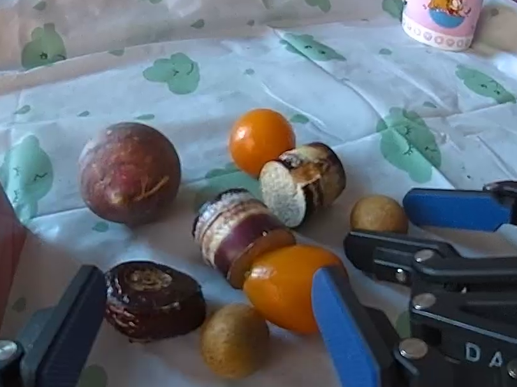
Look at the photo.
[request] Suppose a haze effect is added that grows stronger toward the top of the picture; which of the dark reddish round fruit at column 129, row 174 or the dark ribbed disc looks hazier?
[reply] the dark reddish round fruit
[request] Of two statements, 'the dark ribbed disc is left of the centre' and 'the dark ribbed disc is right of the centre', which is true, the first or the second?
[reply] the first
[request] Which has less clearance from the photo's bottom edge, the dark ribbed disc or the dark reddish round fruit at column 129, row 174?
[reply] the dark ribbed disc
